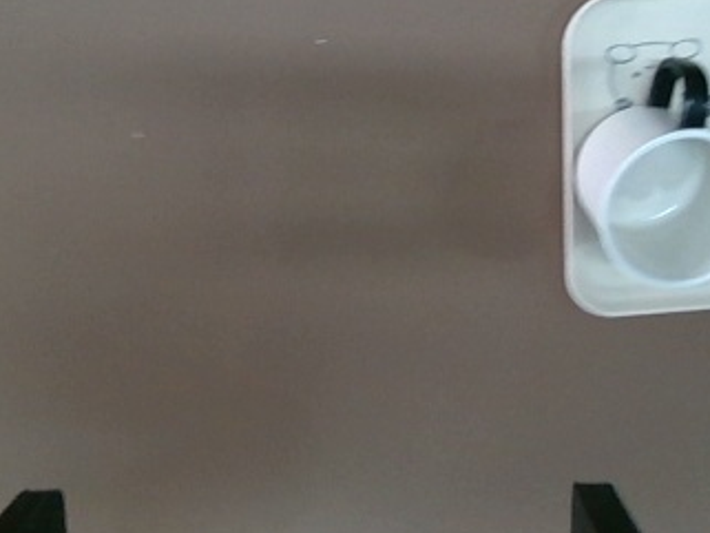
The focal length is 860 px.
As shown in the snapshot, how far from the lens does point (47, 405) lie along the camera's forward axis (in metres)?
0.62

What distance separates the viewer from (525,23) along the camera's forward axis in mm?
516

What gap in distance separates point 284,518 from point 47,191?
0.29m

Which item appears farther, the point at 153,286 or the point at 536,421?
the point at 536,421

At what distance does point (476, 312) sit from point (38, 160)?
30.6cm

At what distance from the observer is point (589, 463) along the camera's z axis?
639mm

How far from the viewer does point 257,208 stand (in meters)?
0.56

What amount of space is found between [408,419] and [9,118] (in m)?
0.34

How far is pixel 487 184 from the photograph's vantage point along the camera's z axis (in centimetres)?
55.6

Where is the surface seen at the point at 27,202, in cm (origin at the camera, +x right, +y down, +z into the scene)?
(-21.3, -4.2, 56.1)

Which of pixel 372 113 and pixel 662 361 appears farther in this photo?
pixel 662 361

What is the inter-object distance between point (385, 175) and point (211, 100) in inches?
4.76

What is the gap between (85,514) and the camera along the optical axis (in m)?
0.66

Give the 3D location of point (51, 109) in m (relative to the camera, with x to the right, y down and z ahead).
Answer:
(-0.191, -0.099, 0.537)

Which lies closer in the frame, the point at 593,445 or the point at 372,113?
the point at 372,113

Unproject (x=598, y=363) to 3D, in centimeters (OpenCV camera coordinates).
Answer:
(17.1, 6.8, 60.8)

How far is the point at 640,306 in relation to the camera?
58.7 cm

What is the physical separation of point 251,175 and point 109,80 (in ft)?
0.35

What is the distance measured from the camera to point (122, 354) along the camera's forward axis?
60.4 cm

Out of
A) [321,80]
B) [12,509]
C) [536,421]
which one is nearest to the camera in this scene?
[12,509]

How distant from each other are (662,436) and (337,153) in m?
0.32

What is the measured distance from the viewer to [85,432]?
24.75 inches

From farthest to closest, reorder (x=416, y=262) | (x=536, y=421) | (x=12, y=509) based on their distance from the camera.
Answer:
(x=536, y=421) → (x=416, y=262) → (x=12, y=509)
